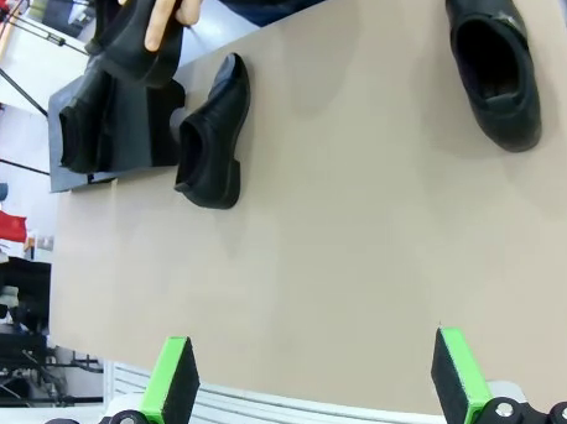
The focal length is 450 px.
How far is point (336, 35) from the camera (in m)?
0.639
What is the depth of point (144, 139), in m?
0.756
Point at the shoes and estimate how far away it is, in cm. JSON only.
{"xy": [214, 131], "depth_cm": 64.1}
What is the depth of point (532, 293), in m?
0.425
